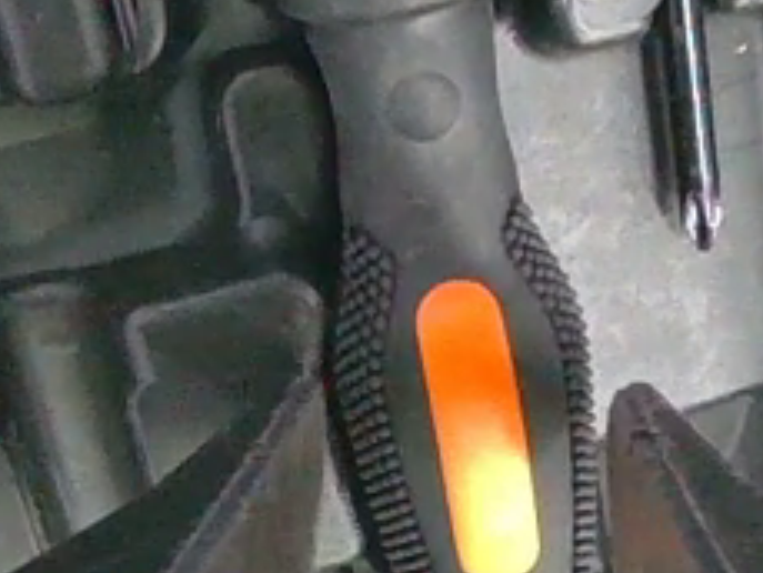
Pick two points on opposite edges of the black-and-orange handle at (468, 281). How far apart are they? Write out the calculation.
Real span ≈ 2.6 cm
Edges: (336, 300), (557, 269)
Apparent span = √((557 − 336)² + (300 − 269)²) = 223 px
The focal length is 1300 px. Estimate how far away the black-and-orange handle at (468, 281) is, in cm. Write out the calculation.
Distance from the camera = focal length × real span / apparent span = 1300 × 2.6 / 223 = 15.2 cm
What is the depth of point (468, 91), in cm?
13.9
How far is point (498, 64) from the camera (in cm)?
15.5
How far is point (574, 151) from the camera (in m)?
0.162
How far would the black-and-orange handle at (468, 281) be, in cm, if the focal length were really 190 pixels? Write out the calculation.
Distance from the camera = focal length × real span / apparent span = 190 × 2.6 / 223 = 2.2 cm
